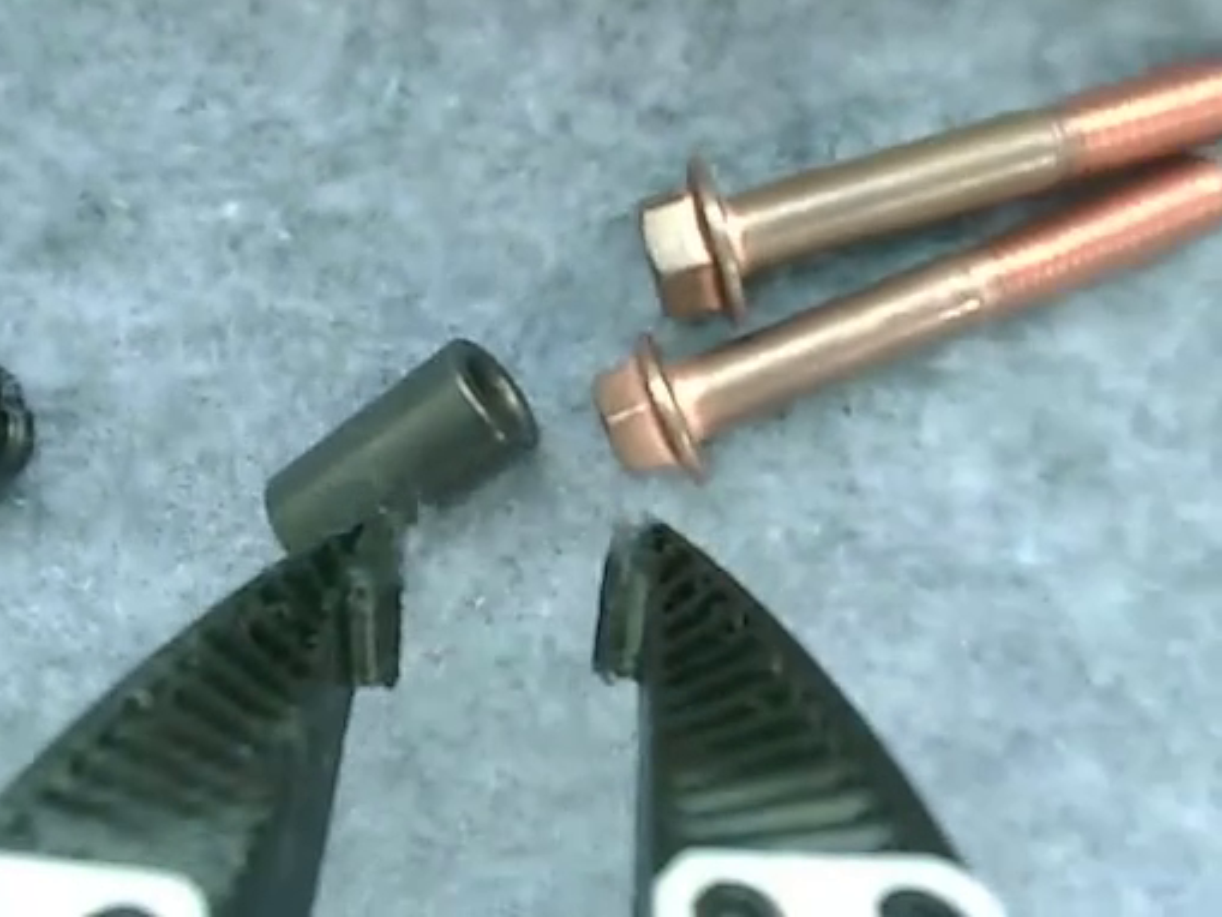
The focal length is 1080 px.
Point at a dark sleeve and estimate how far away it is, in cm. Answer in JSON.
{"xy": [402, 450], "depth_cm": 13.7}
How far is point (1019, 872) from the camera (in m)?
0.149
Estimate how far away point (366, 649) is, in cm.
11.0
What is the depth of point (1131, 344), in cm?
13.0
